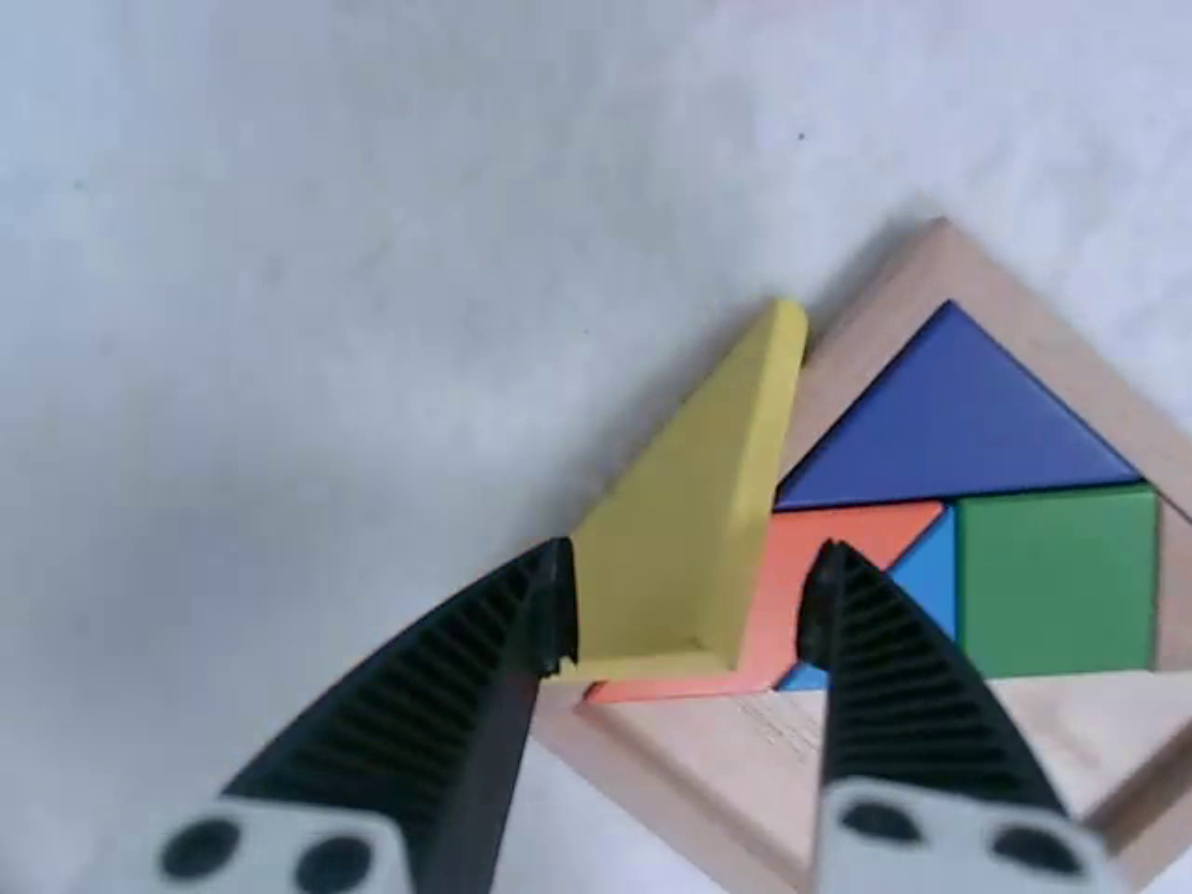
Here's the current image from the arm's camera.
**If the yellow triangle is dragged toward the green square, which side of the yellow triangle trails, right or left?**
left

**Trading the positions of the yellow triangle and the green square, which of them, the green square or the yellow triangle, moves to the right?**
the yellow triangle

